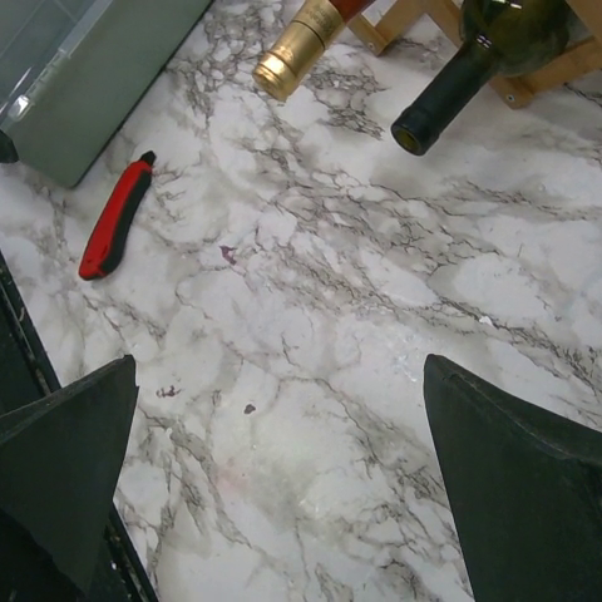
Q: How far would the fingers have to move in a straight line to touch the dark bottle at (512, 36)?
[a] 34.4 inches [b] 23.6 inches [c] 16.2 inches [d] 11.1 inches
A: d
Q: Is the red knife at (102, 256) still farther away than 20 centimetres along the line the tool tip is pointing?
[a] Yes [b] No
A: a
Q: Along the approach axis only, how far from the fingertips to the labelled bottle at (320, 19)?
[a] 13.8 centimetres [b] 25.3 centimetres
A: b
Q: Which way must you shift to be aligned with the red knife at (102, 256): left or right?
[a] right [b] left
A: b
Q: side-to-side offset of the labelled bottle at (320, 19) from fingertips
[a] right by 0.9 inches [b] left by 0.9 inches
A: a
